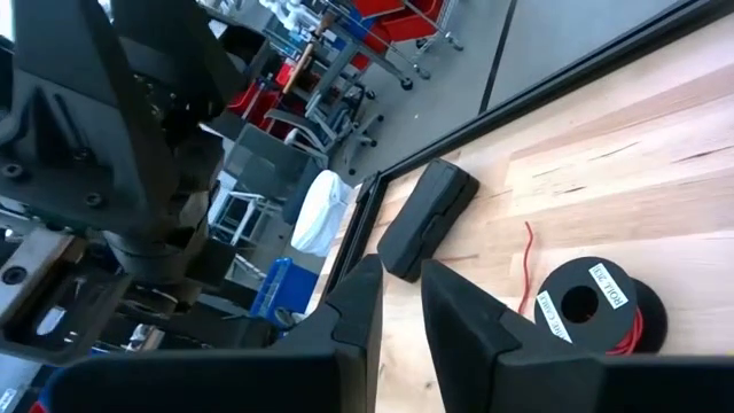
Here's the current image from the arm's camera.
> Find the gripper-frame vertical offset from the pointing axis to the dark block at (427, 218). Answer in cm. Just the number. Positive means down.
11.7
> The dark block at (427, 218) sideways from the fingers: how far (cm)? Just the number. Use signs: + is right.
6.0
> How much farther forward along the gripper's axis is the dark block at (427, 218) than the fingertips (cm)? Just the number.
32.8
